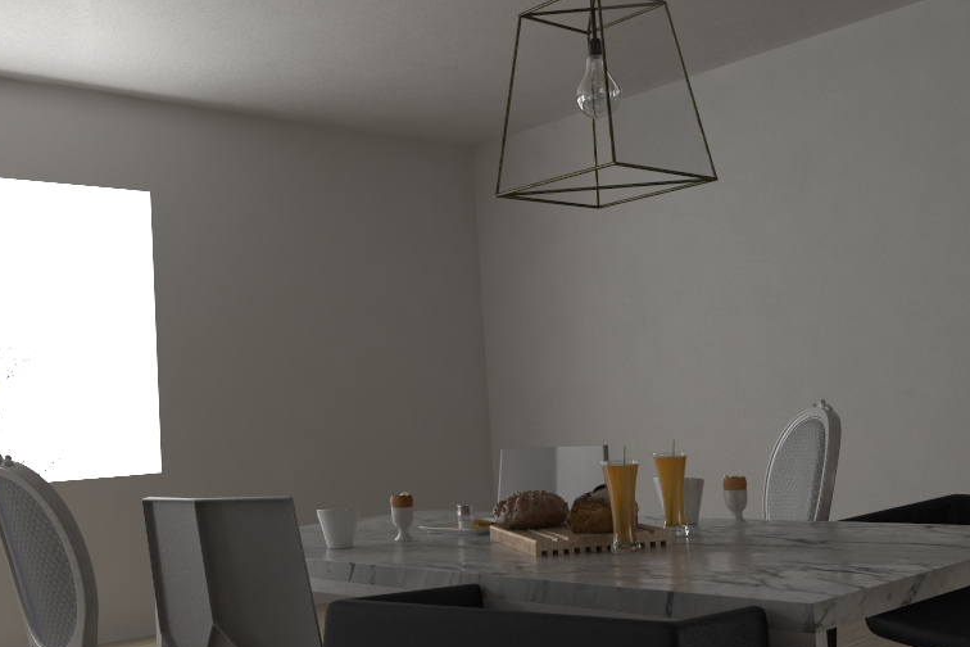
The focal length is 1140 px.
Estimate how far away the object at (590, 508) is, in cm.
215.7
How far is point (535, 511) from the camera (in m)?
2.30
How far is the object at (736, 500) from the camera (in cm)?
240.7
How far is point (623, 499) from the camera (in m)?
2.01
